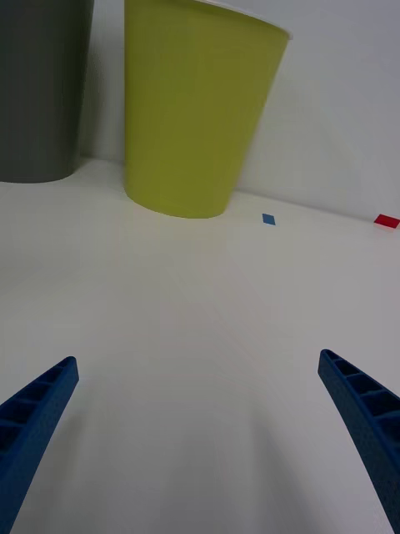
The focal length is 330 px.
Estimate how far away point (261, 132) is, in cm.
54.6
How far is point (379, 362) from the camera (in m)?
0.279
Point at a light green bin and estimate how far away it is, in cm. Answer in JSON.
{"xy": [196, 109], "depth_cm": 36.2}
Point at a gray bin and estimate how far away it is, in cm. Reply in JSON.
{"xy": [37, 92], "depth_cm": 37.7}
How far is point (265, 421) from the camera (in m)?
0.208
